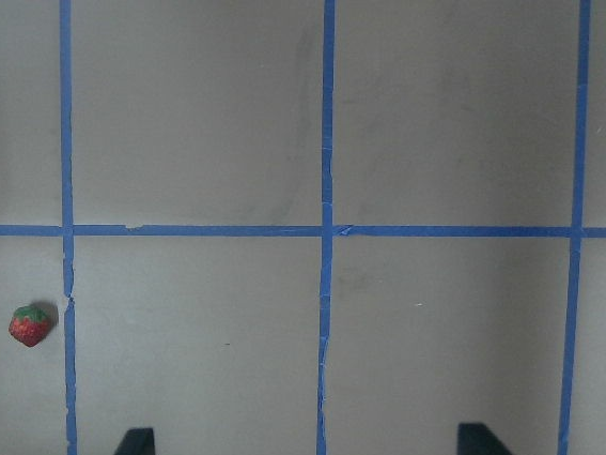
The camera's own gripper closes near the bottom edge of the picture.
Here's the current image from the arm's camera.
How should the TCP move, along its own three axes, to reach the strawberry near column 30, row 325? left by 225 mm, down by 32 mm, forward by 279 mm
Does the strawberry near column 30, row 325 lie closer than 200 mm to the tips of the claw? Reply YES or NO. NO
